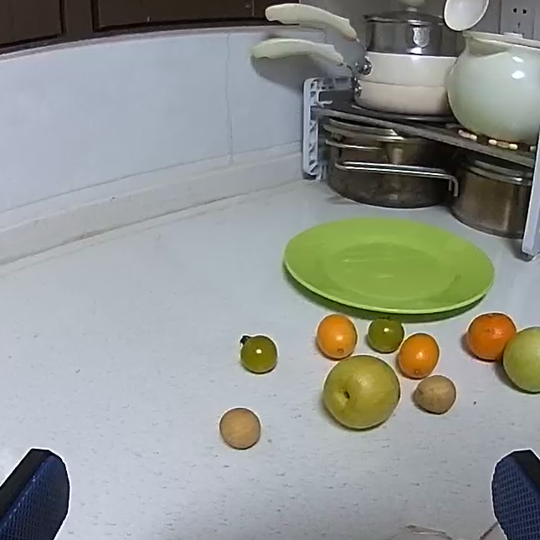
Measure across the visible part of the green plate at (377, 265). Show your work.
Physical size ≈ 21.8 cm
Opposite edges: (284, 251), (493, 279)
Size in the image = √((493 − 284)² + (279 − 251)²) = 211 px
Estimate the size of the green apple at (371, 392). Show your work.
Physical size ≈ 4.9 cm
Opposite edges: (323, 392), (399, 392)
Size in the image = 399 − 323 = 76 px
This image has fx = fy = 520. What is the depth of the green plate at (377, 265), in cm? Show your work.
Depth = focal length × physical size / size in the image = 520 × 21.8 / 211 = 53.7 cm
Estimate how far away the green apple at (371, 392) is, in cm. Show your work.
Depth = focal length × physical size / size in the image = 520 × 4.9 / 76 = 33.5 cm
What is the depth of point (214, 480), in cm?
30.1
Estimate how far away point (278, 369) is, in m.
0.40
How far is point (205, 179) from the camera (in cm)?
71.2
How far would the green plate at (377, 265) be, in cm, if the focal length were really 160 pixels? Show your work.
Depth = focal length × physical size / size in the image = 160 × 21.8 / 211 = 16.5 cm
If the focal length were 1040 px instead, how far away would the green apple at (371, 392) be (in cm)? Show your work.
Depth = focal length × physical size / size in the image = 1040 × 4.9 / 76 = 67.1 cm
